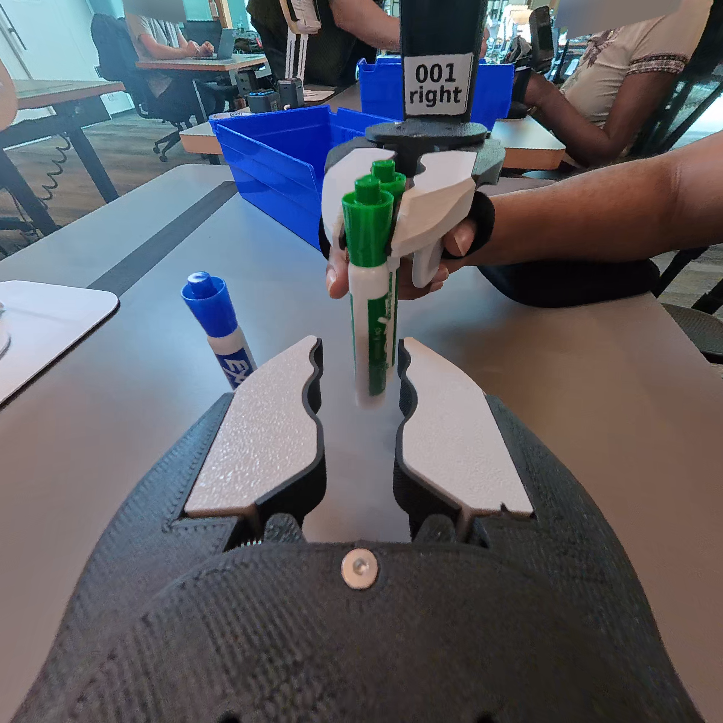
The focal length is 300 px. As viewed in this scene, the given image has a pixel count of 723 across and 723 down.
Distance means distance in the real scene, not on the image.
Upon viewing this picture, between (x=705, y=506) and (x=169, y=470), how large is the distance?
280mm

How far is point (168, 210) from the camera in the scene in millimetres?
476

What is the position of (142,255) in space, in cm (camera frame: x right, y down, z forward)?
(-27.7, -13.4, 38.4)

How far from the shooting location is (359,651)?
1.63 inches

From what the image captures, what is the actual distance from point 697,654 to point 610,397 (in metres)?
0.15

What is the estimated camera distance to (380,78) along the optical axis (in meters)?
0.56

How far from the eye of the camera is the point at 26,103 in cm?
121.9

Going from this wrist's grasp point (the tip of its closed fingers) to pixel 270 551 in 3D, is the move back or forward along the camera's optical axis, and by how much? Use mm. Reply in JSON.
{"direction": "back", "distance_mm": 93}

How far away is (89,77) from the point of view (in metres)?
4.06

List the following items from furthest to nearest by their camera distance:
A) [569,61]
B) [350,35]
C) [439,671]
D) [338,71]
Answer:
[569,61], [338,71], [350,35], [439,671]

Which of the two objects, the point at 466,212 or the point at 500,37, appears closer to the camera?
the point at 466,212

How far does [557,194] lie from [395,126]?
17.4cm

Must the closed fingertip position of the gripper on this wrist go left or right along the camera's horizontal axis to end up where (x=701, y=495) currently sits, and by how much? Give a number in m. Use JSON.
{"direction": "right", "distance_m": 0.209}

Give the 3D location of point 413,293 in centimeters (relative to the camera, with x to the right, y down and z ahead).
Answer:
(3.9, -5.0, 22.4)

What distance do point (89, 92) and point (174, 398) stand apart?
2073 millimetres

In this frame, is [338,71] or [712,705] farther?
[338,71]

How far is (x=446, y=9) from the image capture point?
15.6 cm

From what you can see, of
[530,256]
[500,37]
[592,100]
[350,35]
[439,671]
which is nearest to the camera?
[439,671]

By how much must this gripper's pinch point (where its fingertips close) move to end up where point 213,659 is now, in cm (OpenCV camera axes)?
(-1.9, 4.9, -10.4)

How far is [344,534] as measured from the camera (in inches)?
6.75

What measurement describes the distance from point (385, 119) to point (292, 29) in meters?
0.66

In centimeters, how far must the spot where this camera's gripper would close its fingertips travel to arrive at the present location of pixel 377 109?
67.1

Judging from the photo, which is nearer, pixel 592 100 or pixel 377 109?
pixel 377 109

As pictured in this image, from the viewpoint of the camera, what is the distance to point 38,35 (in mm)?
3520

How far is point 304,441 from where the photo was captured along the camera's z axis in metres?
0.08

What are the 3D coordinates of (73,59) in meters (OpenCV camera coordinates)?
(-3.698, -3.881, 3.896)

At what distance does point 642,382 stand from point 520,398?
4.12 inches
